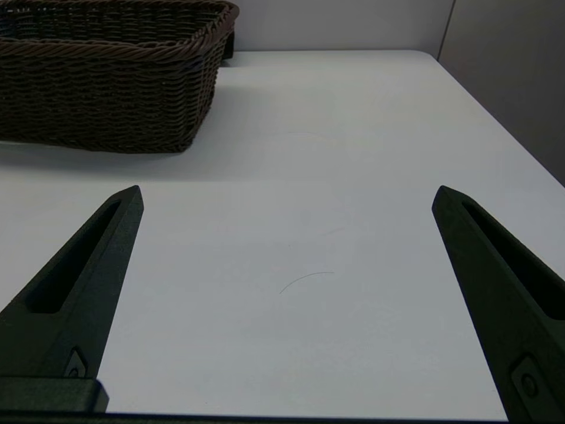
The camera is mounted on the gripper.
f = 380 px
pixel of the basket ... (80, 100)
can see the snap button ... nope
